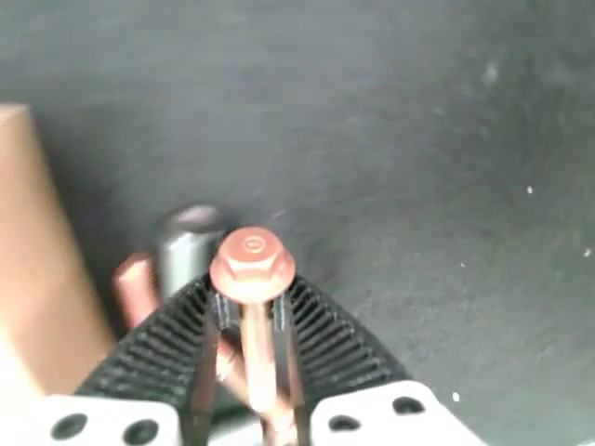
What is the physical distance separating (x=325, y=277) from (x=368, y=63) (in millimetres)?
71

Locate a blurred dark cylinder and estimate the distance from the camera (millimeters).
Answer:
(191,243), 129 millimeters

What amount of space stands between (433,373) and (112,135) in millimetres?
150

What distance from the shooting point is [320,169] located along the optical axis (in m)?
0.126

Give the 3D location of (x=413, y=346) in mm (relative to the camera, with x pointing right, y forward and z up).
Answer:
(45, 166, -49)

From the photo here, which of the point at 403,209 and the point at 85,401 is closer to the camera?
the point at 85,401

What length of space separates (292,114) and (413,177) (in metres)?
0.042

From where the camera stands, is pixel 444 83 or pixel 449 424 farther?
pixel 444 83

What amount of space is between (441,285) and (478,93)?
0.068 metres

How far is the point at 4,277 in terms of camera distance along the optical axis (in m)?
0.108

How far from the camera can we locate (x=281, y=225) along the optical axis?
0.443 feet

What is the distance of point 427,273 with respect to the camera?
14.9cm

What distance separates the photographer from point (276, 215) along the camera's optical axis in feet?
0.436

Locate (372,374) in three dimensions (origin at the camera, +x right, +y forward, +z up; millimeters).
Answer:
(15, 88, -32)

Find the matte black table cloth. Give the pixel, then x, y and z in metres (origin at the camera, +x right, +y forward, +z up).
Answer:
(446, 139), at (0.044, 0.125, 0.024)

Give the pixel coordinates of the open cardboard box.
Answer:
(33, 269)

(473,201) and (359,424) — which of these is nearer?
(359,424)

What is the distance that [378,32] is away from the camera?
0.109 m

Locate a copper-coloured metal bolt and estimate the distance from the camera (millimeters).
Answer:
[252, 265], 107 millimeters

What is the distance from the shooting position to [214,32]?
0.348ft

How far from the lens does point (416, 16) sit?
0.108m
